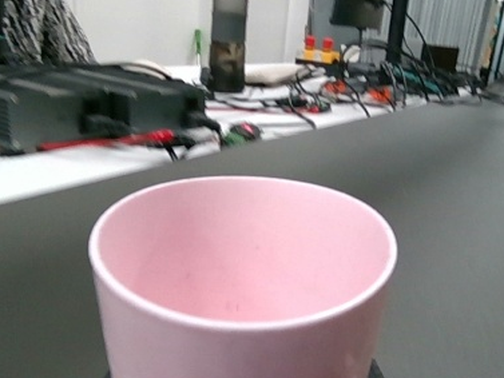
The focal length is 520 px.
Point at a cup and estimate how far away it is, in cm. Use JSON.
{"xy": [241, 285], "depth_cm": 15.7}
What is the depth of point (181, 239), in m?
0.145
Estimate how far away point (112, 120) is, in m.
0.554
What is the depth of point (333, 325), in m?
0.094
